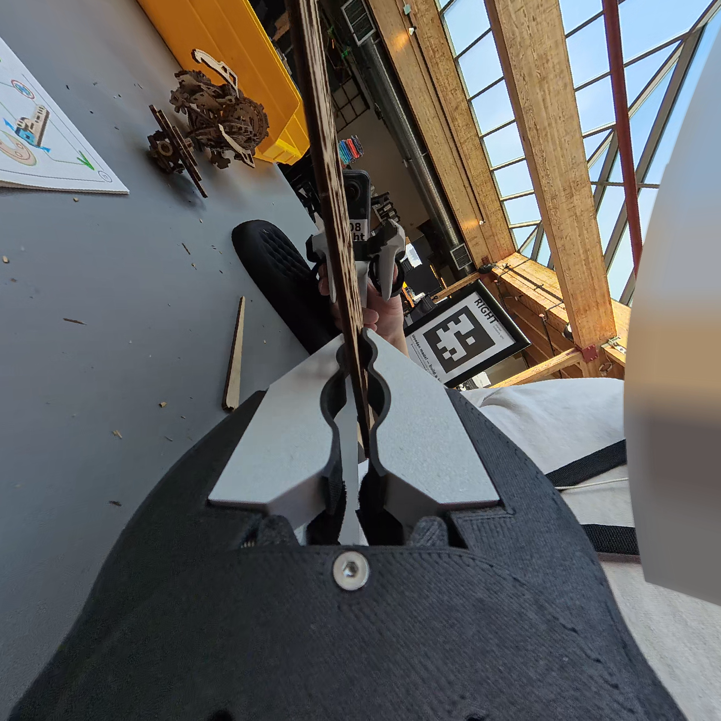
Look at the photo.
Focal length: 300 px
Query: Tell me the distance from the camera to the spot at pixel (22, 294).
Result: 10.4 centimetres
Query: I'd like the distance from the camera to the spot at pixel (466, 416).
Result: 8.6 centimetres
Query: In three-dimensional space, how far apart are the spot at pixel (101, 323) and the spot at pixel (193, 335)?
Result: 4.6 centimetres
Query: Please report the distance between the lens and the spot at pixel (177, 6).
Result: 33.5 centimetres
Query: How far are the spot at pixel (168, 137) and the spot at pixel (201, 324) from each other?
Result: 13.5 centimetres
